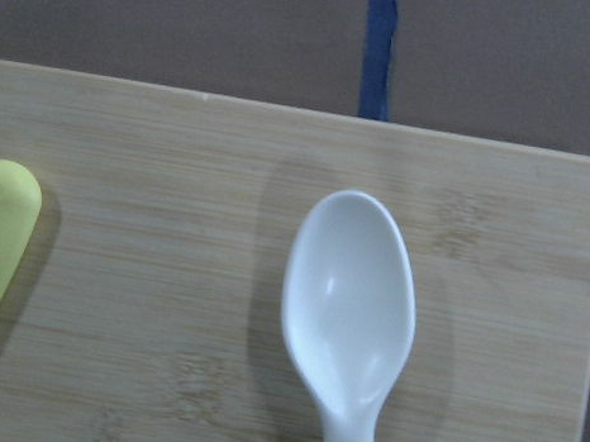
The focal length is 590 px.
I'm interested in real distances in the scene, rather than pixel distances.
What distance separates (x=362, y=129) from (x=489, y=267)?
0.172 ft

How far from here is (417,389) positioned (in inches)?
6.55

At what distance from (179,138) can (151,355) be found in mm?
63

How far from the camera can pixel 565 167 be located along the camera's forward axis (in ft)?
0.531

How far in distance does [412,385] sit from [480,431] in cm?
2.2

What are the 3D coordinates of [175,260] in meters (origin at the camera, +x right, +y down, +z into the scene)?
(-0.035, 0.011, 0.172)

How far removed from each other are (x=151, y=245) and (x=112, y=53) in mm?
63

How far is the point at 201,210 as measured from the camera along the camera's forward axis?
0.171 m

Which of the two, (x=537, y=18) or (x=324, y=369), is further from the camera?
(x=537, y=18)

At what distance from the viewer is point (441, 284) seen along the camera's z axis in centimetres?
16.6

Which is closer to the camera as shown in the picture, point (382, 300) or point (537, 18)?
point (382, 300)

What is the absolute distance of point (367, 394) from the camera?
14.7 centimetres

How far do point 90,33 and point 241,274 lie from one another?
0.297 ft

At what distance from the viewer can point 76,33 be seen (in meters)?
0.185

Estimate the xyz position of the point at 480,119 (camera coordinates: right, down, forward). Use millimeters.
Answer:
(57, -31, 178)

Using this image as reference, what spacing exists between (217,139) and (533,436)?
122 millimetres

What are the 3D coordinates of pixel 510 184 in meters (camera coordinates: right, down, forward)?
(0.060, -0.010, 0.164)

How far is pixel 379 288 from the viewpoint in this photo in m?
0.154

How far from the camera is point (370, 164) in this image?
16.7 cm

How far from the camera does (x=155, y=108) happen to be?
0.563ft

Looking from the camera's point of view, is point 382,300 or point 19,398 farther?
point 19,398
